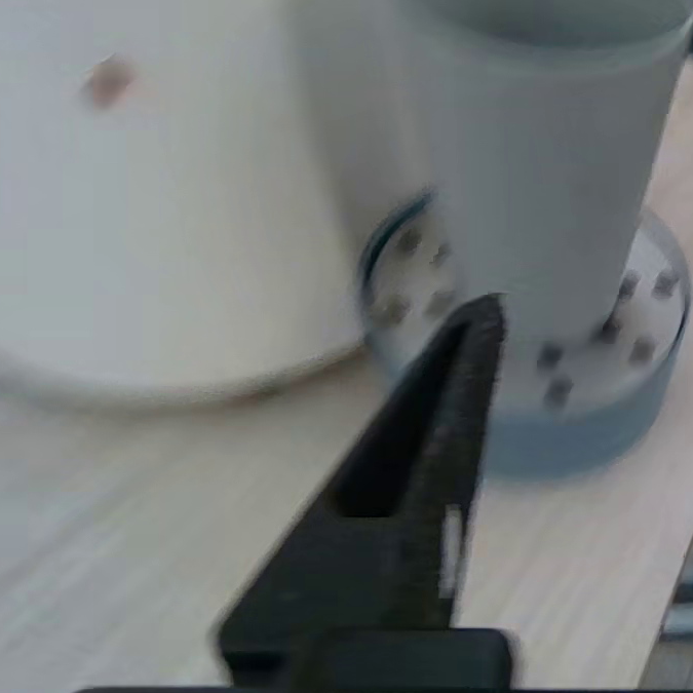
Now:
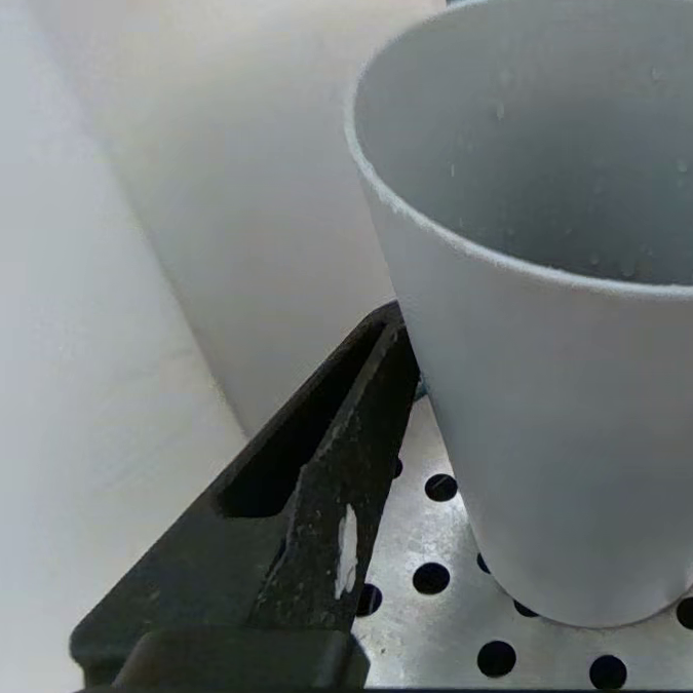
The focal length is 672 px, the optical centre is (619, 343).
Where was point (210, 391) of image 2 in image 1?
[306, 150]
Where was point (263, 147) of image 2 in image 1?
[336, 0]
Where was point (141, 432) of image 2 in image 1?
[269, 169]
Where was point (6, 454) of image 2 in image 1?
[204, 168]
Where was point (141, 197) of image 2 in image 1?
[280, 19]
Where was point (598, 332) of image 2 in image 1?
[515, 66]
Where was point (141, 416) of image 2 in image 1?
[270, 158]
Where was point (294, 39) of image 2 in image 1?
out of view
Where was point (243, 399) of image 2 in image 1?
[322, 163]
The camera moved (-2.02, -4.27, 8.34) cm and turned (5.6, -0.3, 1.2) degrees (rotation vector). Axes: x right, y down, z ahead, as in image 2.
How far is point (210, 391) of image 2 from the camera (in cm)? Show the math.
In image 1: (306, 150)
Lens distortion: small
Corrected for the turn = (306, 150) rotated by (-5.6, 0.3, -1.2) degrees = (314, 226)
Disparity in y = 226 - 391 = -165 px
Pixels from centre = 226 - 343 = -117 px
Depth = (focal length · move down - pixels from centre · move ahead) / disparity = (672 · (-4.27) - (-117) · 8.34) / (-165) = (-2869.44 - (-975.78)) / (-165) = -1893.66 / (-165) = 11.5 cm
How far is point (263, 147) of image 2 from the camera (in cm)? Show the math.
In image 1: (336, 0)
Lens distortion: small
Corrected for the turn = (336, 0) rotated by (-5.6, 0.3, -1.2) degrees = (346, 85)
Disparity in x = 346 - 263 = 83 px
Pixels from centre = 346 - 619 = -273 px
Depth = (focal length · move right - pixels from centre · move ahead) / disparity = (672 · (-2.02) - (-273) · 8.34) / 83 = (-1357.44 - (-2276.82)) / 83 = 919.38 / 83 = 11.1 cm
